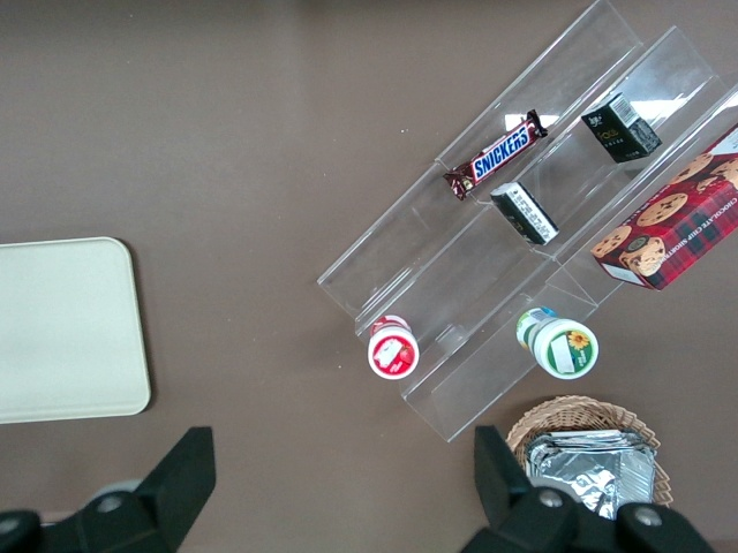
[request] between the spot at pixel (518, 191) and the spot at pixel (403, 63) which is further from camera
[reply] the spot at pixel (403, 63)
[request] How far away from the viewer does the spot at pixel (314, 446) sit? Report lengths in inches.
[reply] ~25.4 inches
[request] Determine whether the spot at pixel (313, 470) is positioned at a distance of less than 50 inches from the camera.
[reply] yes
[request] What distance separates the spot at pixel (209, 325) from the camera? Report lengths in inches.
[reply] ~24.7 inches
